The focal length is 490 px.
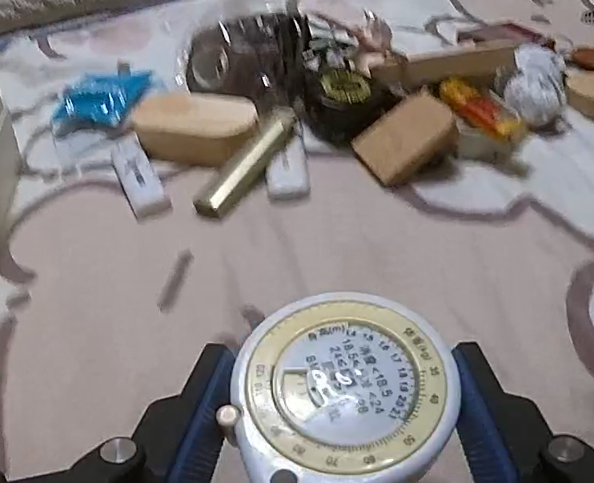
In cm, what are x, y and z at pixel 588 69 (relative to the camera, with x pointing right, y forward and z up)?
(25.9, 36.6, 15.5)

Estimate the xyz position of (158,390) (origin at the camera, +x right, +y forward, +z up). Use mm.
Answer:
(-53, 176, -56)

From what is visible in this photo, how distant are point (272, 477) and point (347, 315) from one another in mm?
43

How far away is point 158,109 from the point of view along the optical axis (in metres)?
0.302

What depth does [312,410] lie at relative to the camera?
10.0 cm

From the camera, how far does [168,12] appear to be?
1.449 ft

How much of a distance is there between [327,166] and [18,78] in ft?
1.092

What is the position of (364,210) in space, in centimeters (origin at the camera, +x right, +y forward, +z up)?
(3.4, 25.0, 1.6)

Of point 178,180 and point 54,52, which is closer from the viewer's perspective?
point 178,180

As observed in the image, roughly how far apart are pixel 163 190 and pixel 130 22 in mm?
273

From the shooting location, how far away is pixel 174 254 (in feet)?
0.765

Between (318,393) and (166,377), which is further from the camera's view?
(166,377)

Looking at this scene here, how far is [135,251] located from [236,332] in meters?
0.077

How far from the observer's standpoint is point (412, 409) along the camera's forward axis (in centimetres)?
9.8

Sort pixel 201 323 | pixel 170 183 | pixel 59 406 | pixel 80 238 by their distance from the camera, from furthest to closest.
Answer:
pixel 170 183, pixel 80 238, pixel 201 323, pixel 59 406

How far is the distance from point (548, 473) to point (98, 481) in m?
0.076

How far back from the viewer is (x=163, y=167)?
29.4 centimetres

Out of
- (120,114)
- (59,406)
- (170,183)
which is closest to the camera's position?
(59,406)

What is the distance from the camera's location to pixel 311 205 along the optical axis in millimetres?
255

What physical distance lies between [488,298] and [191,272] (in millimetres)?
132

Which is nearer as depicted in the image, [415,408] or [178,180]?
[415,408]

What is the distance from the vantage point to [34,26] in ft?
1.857

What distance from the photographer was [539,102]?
0.278 m
